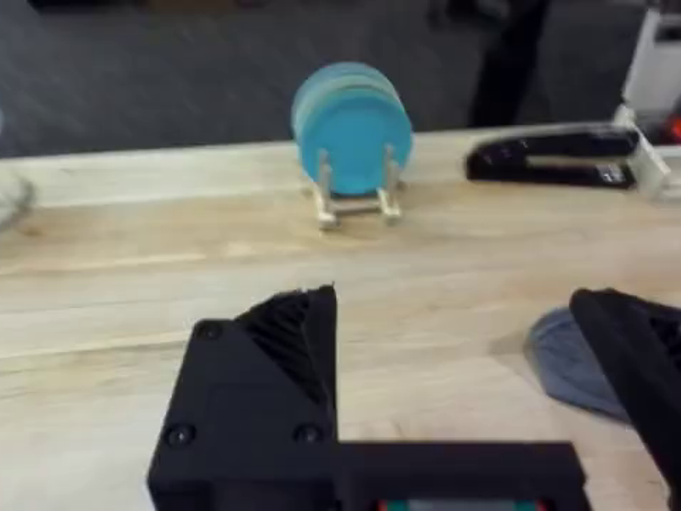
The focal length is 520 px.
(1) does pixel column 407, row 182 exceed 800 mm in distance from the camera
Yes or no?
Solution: no
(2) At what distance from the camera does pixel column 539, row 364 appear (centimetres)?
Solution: 40.9 cm
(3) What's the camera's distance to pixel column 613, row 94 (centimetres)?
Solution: 219.1 cm
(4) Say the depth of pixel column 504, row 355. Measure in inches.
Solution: 17.5 in
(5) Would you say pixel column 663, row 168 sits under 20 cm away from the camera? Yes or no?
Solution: no
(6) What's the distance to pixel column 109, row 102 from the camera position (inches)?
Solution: 88.6 in
